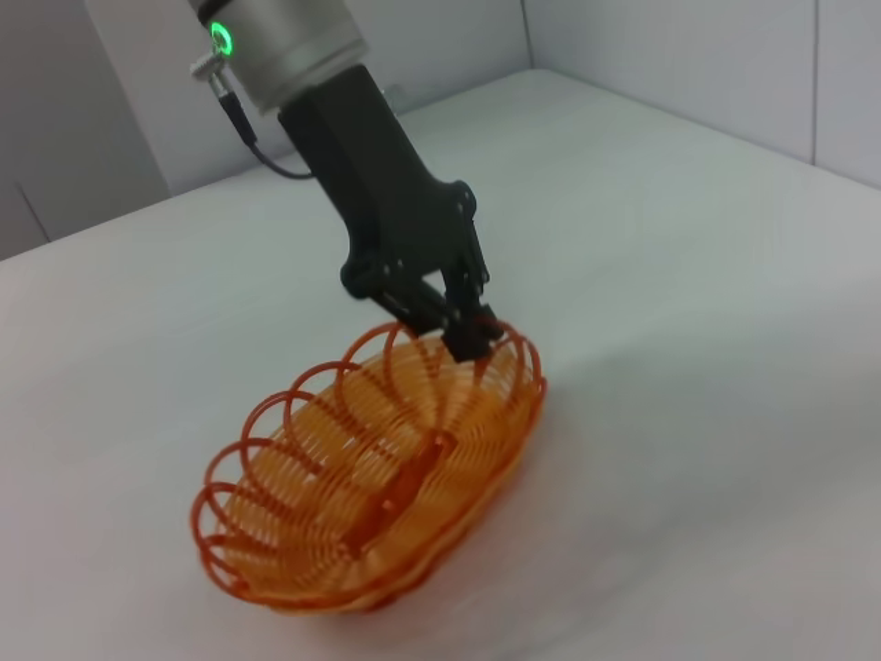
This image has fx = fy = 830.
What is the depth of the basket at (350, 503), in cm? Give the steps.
Physical size ≈ 15.8 cm
Edges: (253, 602), (452, 361)
Size in the image = √((452 − 253)² + (602 − 361)²) = 313 px
Distance from the camera = focal length × physical size ÷ size in the image = 830 × 15.8 ÷ 313 = 41.9 cm
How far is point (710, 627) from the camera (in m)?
0.34
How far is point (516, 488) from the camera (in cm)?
42.9
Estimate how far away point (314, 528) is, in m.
0.41
